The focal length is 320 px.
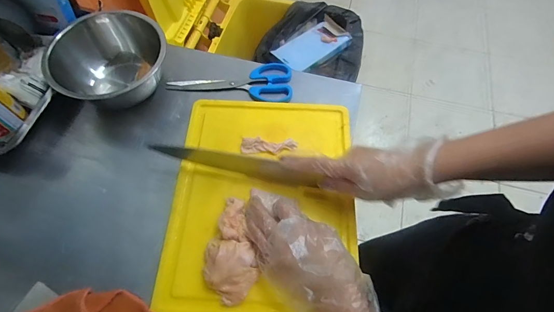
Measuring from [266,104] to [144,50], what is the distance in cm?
22.5

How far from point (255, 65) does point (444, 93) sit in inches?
51.33

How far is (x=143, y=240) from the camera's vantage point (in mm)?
416

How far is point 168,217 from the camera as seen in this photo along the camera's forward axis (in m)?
0.426

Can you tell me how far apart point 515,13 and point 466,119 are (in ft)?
2.519

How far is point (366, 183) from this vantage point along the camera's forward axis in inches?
13.97

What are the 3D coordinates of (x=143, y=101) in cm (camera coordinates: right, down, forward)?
(-21.7, -8.9, 52.0)

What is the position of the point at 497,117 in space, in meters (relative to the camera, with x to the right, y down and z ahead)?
(1.025, -0.181, 1.477)

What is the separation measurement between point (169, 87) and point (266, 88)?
0.164 meters

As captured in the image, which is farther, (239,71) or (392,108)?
(392,108)

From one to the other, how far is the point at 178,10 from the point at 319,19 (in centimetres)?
42.6

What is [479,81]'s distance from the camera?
1556 millimetres

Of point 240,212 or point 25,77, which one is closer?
point 240,212

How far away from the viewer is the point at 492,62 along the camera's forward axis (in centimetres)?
159.7

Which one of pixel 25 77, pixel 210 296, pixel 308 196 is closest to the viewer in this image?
pixel 210 296

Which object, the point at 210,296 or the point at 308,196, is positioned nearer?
the point at 210,296

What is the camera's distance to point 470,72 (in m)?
1.573

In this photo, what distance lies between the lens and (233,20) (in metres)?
1.016

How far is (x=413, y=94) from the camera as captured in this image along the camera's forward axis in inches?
61.19

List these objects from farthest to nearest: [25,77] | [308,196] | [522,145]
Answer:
[25,77], [308,196], [522,145]

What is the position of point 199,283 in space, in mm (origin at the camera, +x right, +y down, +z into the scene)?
(-92, 153, 383)

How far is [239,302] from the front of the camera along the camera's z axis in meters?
0.370

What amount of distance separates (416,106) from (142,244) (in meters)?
1.434
